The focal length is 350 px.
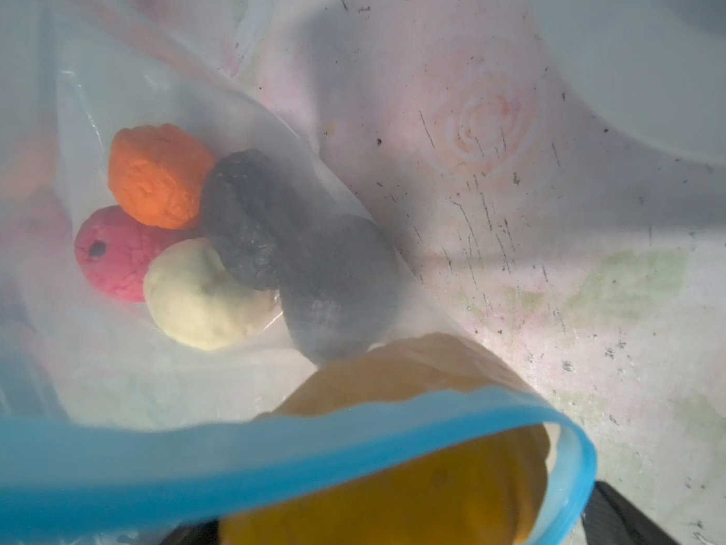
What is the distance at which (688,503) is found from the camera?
5.46 inches

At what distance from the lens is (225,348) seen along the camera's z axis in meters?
0.241

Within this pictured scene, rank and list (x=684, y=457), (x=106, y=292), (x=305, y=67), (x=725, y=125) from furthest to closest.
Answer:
(x=106, y=292) > (x=305, y=67) > (x=684, y=457) > (x=725, y=125)

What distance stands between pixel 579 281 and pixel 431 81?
4.37 inches

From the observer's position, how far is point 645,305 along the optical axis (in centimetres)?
13.6

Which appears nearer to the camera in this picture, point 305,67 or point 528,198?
point 528,198

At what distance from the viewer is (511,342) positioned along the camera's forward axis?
0.565 ft

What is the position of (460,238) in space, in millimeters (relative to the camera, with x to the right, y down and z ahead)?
(51, -15, 177)

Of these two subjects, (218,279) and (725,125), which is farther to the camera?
(218,279)

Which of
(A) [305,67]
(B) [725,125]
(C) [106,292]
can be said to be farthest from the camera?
(C) [106,292]

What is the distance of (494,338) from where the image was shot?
0.177m

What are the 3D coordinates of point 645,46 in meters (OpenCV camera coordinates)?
(0.104, -0.078, 0.123)

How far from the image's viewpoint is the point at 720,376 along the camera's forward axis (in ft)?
0.409

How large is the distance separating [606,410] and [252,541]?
0.161 m

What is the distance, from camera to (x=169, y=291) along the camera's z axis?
0.225 m

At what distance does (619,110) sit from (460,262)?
0.088m

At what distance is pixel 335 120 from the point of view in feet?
0.672

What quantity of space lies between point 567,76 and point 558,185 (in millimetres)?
39

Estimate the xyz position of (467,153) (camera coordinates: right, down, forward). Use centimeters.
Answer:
(5.1, -5.2, 16.7)

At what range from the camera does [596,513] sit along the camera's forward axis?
0.075m

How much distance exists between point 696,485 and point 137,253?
0.326 m

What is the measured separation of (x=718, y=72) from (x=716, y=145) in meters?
0.022

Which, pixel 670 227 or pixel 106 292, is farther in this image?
pixel 106 292
